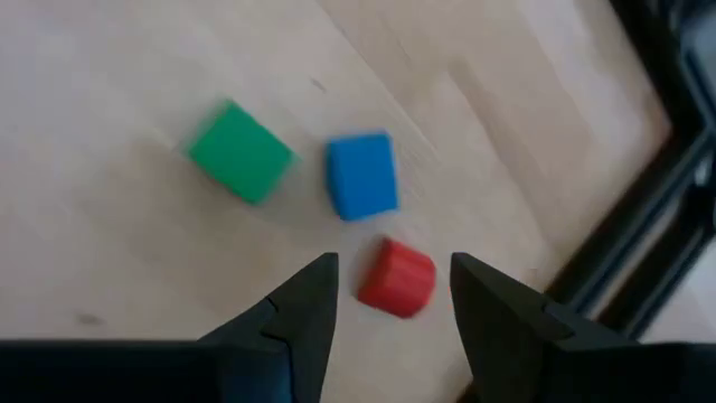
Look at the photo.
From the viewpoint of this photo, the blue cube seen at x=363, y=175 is 172 millimetres away.
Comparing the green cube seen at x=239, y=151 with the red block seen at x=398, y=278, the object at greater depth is the red block.
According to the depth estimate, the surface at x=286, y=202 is 183 millimetres from the camera.
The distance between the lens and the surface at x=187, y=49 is 161 millimetres.
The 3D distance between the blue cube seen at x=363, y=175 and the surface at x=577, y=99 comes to 167 millimetres.
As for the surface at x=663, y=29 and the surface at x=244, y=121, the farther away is the surface at x=663, y=29.
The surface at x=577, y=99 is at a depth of 238 millimetres.
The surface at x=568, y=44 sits 231 millimetres from the camera.
